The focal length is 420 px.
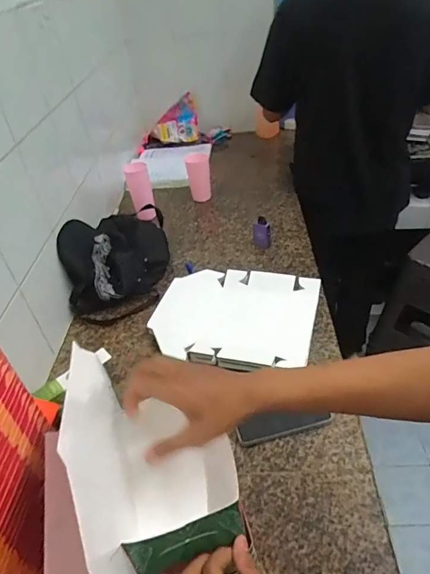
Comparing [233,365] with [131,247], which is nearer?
[233,365]

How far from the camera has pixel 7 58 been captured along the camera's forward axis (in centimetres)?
103.8

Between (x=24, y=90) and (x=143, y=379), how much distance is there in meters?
0.964

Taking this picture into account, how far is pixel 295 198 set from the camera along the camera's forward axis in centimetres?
139.3

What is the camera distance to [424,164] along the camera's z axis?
1.515 metres

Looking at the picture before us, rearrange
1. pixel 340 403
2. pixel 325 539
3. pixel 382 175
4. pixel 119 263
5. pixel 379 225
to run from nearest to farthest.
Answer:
pixel 340 403
pixel 325 539
pixel 119 263
pixel 382 175
pixel 379 225

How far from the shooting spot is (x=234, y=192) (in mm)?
1448

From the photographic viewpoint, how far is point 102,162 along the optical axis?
1494 mm

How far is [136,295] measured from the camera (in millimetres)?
1038

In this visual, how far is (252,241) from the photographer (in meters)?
1.188

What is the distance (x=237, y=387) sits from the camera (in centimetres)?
45.2

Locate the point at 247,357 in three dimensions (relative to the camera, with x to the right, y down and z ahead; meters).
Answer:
(0.065, 0.142, 0.846)

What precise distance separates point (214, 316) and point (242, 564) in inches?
23.18

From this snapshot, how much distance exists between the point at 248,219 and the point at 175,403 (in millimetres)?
906

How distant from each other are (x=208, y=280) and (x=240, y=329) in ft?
0.618

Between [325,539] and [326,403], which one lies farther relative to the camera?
[325,539]

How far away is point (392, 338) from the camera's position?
195.6cm

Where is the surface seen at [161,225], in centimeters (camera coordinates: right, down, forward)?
(-16.2, -18.4, 126.8)

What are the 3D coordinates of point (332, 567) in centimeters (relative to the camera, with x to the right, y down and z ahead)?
(15.9, 37.8, 56.7)

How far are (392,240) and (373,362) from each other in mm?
1569

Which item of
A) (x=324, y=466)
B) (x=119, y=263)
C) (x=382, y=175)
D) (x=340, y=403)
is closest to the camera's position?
(x=340, y=403)

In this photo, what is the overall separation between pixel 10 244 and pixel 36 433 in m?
0.392

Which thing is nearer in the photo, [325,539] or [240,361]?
[325,539]
